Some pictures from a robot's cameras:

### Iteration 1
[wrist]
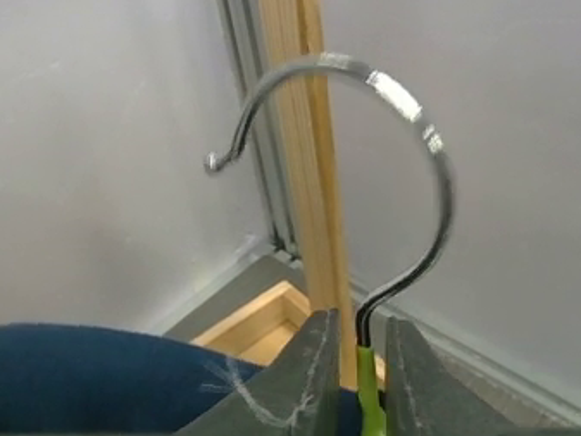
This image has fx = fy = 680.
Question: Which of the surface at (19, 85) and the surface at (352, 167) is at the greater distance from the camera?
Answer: surface at (352, 167)

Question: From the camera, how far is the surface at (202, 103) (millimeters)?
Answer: 768

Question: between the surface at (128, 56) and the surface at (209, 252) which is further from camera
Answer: surface at (209, 252)

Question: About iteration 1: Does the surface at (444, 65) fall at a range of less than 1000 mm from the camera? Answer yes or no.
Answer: Yes.


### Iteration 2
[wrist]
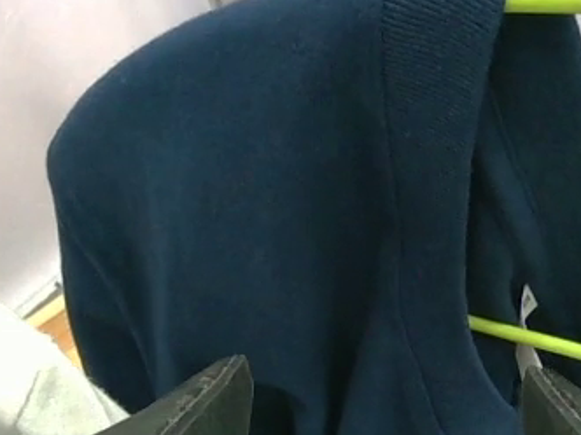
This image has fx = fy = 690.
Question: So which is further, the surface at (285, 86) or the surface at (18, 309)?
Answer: surface at (18, 309)

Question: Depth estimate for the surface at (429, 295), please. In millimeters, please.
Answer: 162

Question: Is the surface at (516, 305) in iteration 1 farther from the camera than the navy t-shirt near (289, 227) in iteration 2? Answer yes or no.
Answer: Yes.

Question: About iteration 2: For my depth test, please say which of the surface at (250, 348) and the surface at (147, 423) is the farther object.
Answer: surface at (250, 348)

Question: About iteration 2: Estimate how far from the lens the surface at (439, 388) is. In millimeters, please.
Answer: 180

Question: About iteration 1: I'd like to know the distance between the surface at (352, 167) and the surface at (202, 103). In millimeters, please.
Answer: 179

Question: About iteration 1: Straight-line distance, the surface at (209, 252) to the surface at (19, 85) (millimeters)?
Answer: 323

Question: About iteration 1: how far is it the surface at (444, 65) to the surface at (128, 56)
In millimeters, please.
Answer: 305

